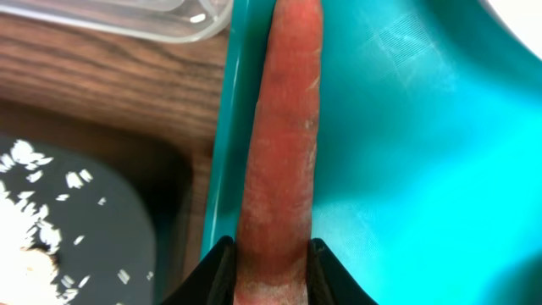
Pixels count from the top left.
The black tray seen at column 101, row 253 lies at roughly 5.4 inches from the camera.
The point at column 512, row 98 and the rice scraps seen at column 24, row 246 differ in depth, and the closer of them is the point at column 512, row 98.
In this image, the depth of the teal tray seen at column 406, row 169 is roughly 4.1 inches.
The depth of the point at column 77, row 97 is 4.6 inches.
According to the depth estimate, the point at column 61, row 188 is 5.1 inches from the camera.
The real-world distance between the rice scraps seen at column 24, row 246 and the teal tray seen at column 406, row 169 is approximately 7.4 inches.
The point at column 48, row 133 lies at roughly 4.8 inches from the camera.
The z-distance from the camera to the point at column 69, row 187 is 5.1 inches.
